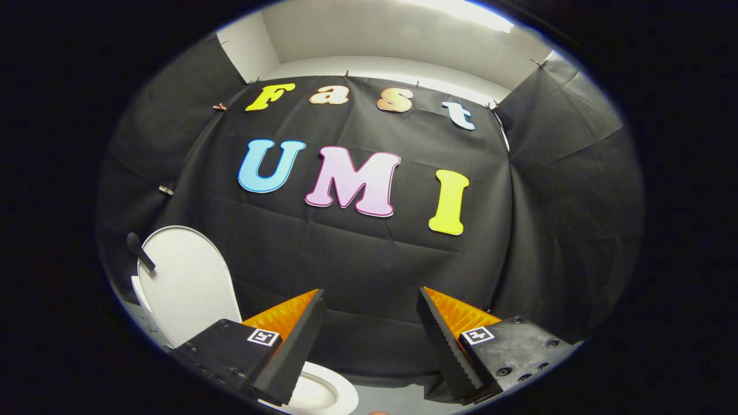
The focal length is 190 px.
<question>Can you tell how far point [358, 100] is from the camera?</question>
<answer>~85.3 cm</answer>
<question>Estimate how far from the lens point [305, 96] is.</question>
<answer>~86.1 cm</answer>
<question>Please compare point [473, 335] and point [384, 214] and say which is nearer to the camera.</question>
<answer>Point [473, 335]</answer>
<question>i need the depth for point [316, 83]</question>
<answer>~90.6 cm</answer>
<question>Estimate depth: point [356, 293].</question>
<answer>~61.3 cm</answer>
